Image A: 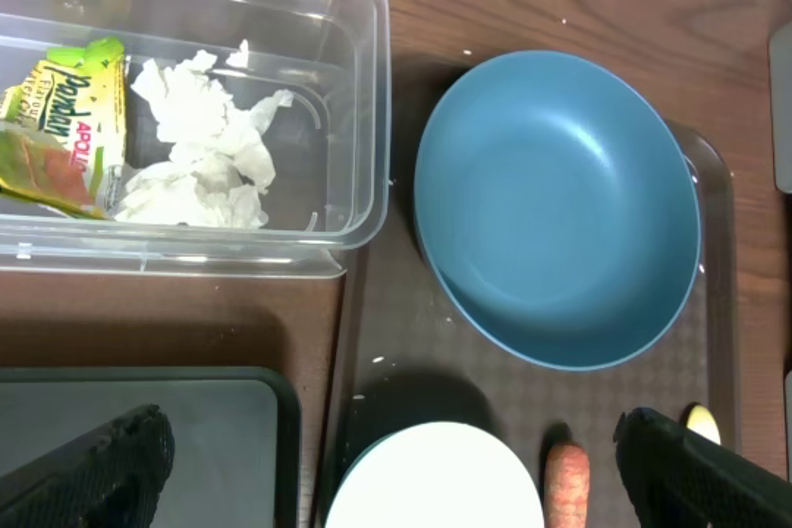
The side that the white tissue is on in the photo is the left.
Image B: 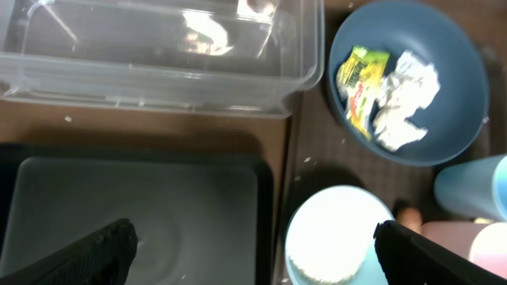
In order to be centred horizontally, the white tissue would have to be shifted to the left.
